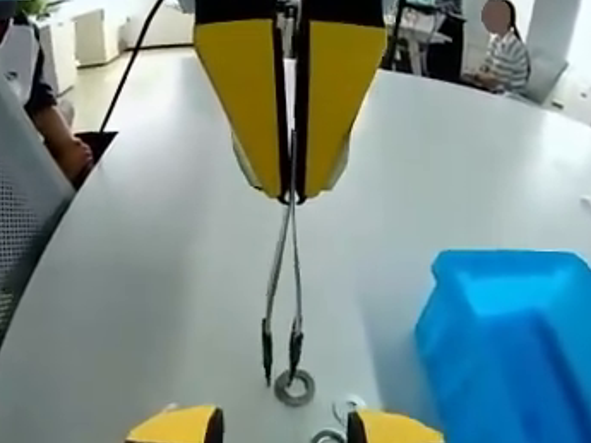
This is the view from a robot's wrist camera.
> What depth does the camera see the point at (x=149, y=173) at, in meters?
0.292 m
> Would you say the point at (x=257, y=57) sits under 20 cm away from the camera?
yes
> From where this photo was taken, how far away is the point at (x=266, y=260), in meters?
0.224 m
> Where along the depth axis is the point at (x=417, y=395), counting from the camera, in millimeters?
158 mm
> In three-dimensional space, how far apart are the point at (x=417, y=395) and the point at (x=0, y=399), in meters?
0.214 m
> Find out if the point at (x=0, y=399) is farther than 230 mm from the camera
no
